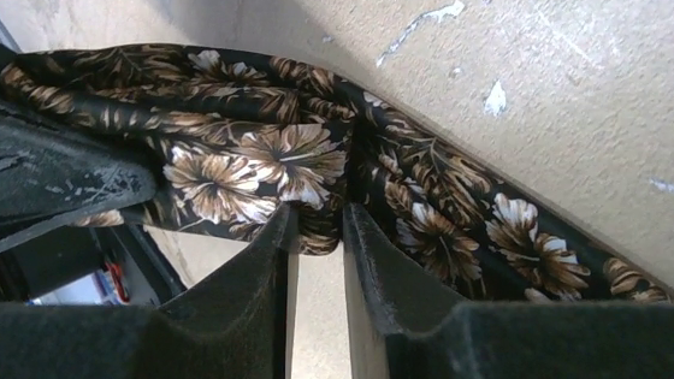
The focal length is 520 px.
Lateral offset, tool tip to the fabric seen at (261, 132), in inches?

The lateral move that lines the hand up with the fabric seen at (261, 132) is 0.6 in left.

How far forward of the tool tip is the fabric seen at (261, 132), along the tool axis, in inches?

Ignoring sideways offset, the fabric seen at (261, 132) is ahead of the fingertips along the tool axis by 0.3 in.

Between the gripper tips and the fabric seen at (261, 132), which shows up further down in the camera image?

The gripper tips are further down in the camera image.

